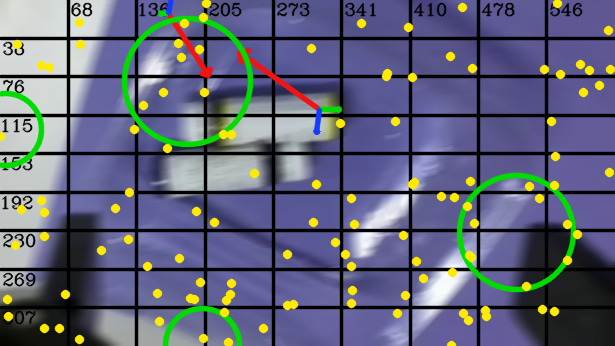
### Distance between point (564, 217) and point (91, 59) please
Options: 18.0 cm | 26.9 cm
26.9 cm

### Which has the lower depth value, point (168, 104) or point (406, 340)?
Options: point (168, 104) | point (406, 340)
point (168, 104)

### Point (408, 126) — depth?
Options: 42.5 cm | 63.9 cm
42.5 cm

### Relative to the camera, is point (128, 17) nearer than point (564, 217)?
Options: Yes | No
Yes

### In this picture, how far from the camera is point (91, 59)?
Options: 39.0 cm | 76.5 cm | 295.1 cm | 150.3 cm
39.0 cm

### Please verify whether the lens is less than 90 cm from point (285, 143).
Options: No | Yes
Yes

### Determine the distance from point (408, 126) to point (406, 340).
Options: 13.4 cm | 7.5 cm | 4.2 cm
13.4 cm

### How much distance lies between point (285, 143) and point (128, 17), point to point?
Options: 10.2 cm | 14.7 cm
10.2 cm

